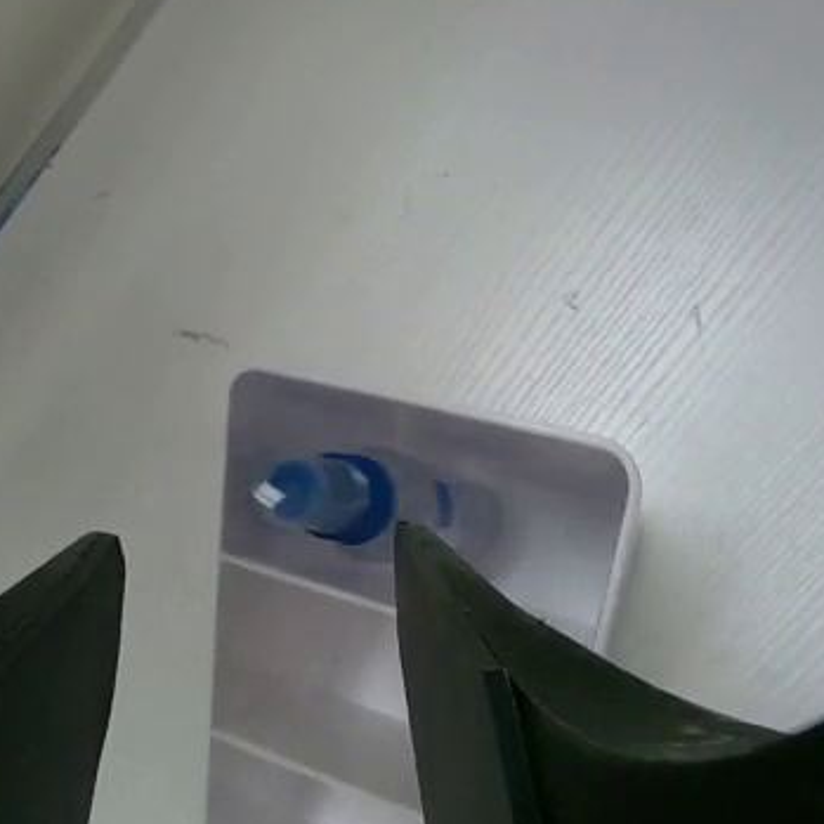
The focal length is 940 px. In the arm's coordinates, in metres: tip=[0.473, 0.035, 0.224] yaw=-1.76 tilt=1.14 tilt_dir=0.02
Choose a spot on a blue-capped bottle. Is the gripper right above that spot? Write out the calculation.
Blue-capped bottle: pixel (331, 494)
Going straight down, the gripper lands at: (510, 593)
Error right in the picture ≈ -0.010 m
Error up in the picture ≈ 0.017 m
Picture right, in the arm's axes = (cos(yaw), sin(yaw)) = (cos(-1.76), sin(-1.76)) = (-0.188, -0.982)
Picture up, in the arm's axes = (-sin(yaw), cos(yaw)) = (0.982, -0.188)
Move = error right × picture right + error up × picture up = -0.010 × (-0.188, -0.982) + 0.017 × (0.982, -0.188) = (0.019, 0.007) m
New position = tip + move = (0.473, 0.035) + (0.019, 0.007) = (0.492, 0.042) m
Length of the move = √(0.019² + 0.007²) = 0.02025 m
Lined up (within 0.02 m)? 0.02025 ≥ 0.02, so no
